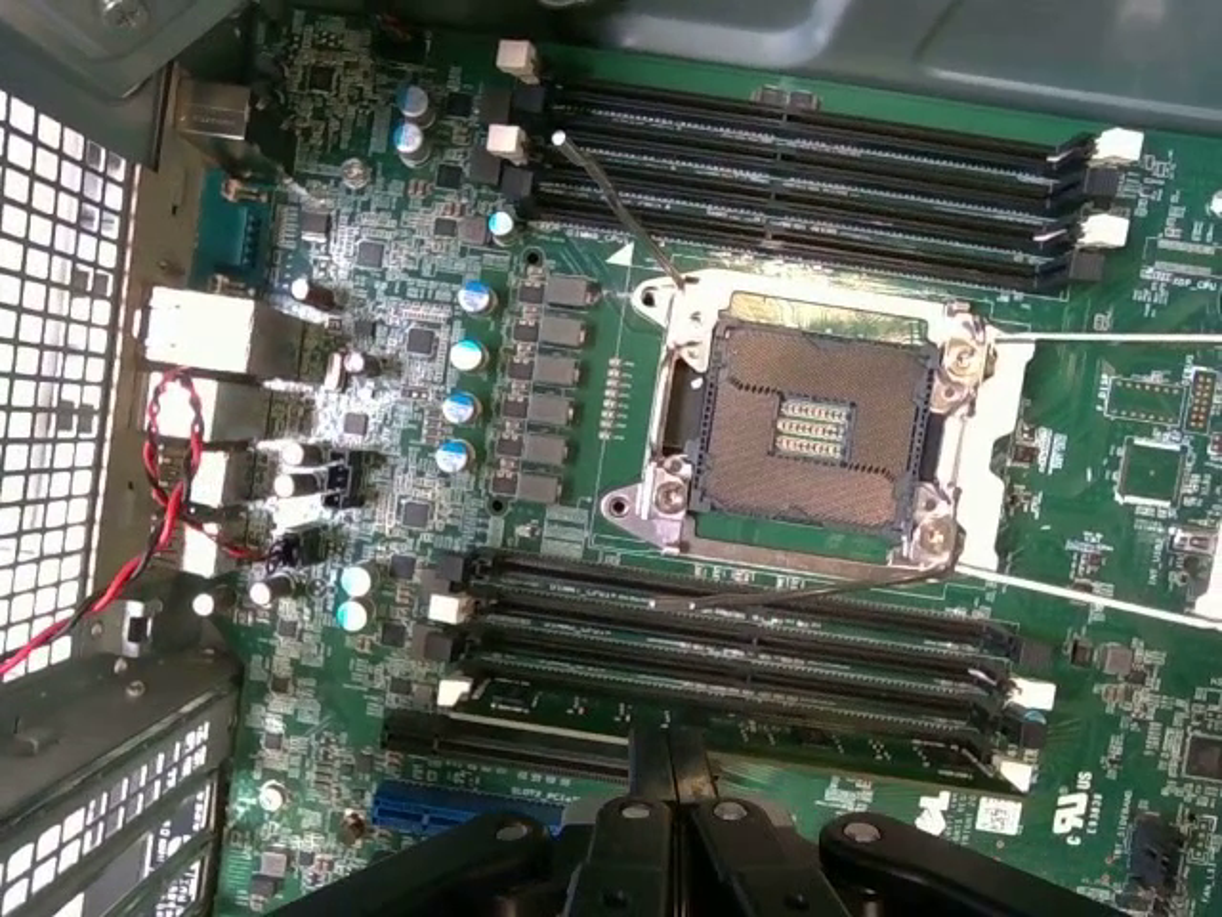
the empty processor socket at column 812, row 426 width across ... 0.06 metres
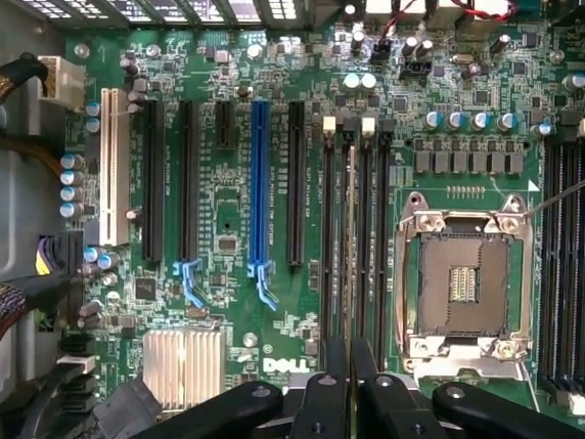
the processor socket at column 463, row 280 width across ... 0.08 metres
